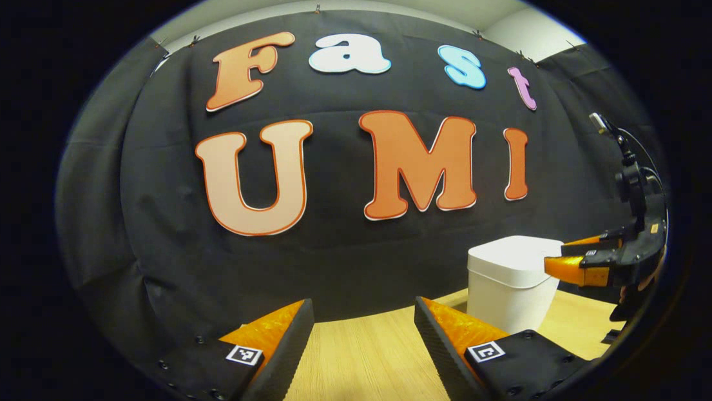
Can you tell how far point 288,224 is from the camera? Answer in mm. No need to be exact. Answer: 468 mm.
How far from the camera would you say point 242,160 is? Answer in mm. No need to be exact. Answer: 430 mm.
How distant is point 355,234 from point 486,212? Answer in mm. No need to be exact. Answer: 441 mm.
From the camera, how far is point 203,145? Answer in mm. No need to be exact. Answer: 402 mm.
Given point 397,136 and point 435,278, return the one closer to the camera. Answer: Point 397,136.
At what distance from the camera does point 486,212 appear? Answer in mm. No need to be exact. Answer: 579 mm.
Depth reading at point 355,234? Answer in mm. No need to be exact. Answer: 505 mm.
